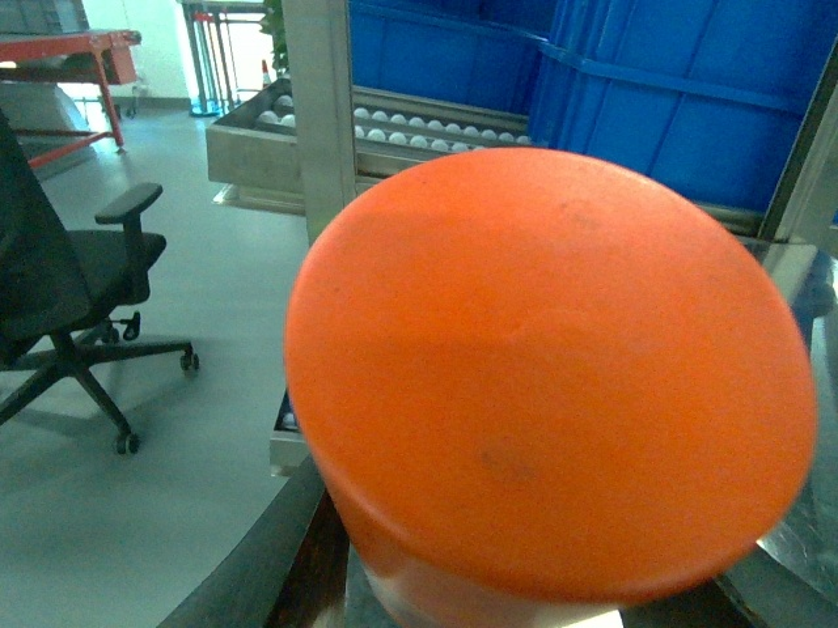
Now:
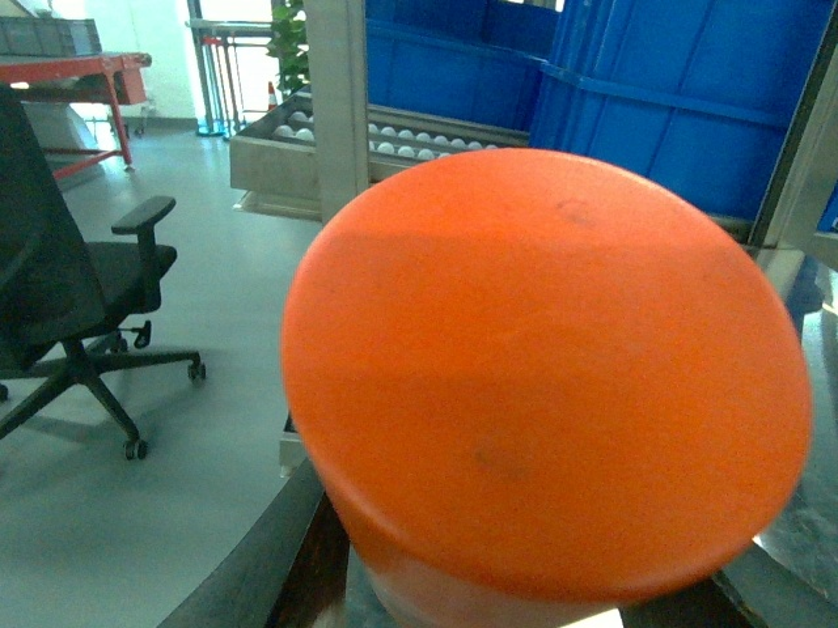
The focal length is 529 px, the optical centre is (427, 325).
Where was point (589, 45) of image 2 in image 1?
[592, 24]
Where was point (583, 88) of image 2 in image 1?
[585, 71]
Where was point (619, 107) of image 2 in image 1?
[623, 93]
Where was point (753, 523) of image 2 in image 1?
on the gripper
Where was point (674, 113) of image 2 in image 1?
[682, 98]
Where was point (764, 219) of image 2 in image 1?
[775, 211]
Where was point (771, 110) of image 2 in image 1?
[786, 95]
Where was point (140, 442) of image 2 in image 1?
[132, 436]
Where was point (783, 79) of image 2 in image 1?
[800, 60]
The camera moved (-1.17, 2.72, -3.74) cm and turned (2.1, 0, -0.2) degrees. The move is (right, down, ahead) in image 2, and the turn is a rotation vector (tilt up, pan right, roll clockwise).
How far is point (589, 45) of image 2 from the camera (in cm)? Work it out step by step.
In image 1: (592, 24)
Lens distortion: small
Corrected for the turn = (592, 24) rotated by (-2.1, 0, 0.2) degrees = (590, 50)
Shift in y = 50 - 45 = 5 px, too small to triangulate
Depth ≈ 73.5 cm
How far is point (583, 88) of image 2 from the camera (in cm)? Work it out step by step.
In image 1: (585, 71)
Lens distortion: small
Corrected for the turn = (585, 71) rotated by (-2.1, 0, 0.2) degrees = (583, 95)
Shift in y = 95 - 88 = 7 px, too small to triangulate
Depth ≈ 73.0 cm
